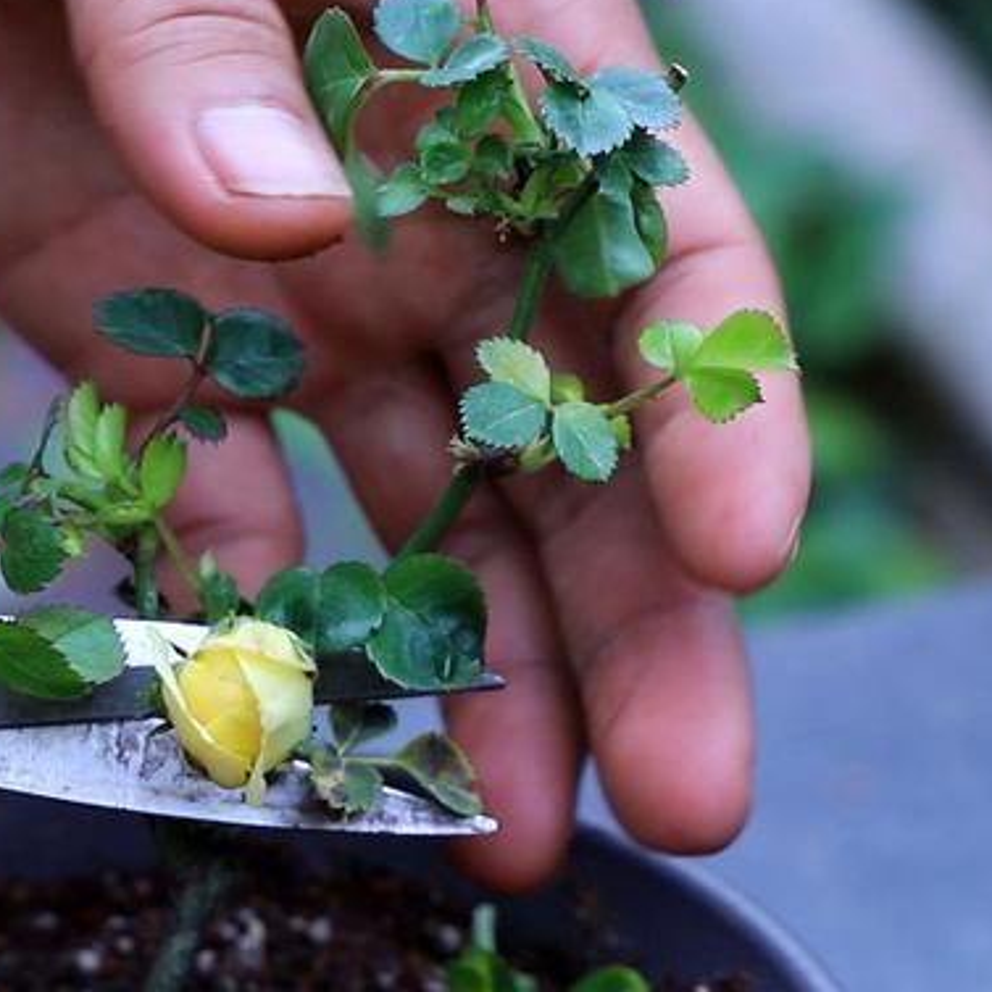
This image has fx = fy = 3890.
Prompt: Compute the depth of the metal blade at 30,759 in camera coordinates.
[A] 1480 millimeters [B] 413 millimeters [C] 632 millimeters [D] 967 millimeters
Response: B

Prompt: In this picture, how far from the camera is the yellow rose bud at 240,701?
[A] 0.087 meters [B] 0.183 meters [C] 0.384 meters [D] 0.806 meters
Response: C

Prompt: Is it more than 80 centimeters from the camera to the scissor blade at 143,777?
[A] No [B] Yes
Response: A

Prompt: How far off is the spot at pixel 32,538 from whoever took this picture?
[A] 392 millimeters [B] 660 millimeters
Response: A

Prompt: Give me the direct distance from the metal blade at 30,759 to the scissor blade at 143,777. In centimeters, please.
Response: 1.2 centimeters.

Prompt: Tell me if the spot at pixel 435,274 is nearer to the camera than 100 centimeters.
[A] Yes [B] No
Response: A

